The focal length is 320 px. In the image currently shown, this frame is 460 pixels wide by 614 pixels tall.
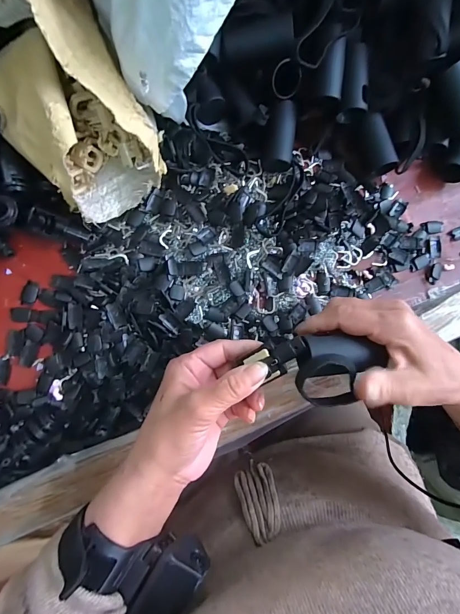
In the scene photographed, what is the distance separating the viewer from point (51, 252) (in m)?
0.316

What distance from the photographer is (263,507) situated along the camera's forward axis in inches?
12.35

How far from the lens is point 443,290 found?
0.347 meters

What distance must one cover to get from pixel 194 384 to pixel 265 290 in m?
0.137

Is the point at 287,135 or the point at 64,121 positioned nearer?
the point at 64,121

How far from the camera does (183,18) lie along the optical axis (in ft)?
0.686

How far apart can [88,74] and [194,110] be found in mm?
92

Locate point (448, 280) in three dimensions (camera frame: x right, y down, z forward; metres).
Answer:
(0.237, -0.029, 0.347)

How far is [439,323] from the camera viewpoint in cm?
32.7

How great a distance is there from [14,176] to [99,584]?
310mm

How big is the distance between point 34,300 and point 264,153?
0.891 ft

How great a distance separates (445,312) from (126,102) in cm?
36.1

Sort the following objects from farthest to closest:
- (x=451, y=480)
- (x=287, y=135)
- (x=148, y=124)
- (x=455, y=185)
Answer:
(x=455, y=185)
(x=287, y=135)
(x=148, y=124)
(x=451, y=480)

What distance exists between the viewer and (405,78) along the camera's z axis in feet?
0.992

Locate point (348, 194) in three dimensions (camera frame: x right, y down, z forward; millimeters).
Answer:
(126, -119, 337)

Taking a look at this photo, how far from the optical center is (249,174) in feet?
1.087

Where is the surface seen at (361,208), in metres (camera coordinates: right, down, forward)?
(0.141, -0.106, 0.340)

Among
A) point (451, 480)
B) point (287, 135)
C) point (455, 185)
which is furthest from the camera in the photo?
point (455, 185)

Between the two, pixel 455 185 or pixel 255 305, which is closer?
pixel 255 305

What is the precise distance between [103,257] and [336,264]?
24.0 centimetres

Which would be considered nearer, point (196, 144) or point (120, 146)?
point (120, 146)

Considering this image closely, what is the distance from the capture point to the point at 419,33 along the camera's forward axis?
0.931 feet

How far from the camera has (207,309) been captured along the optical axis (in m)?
0.318
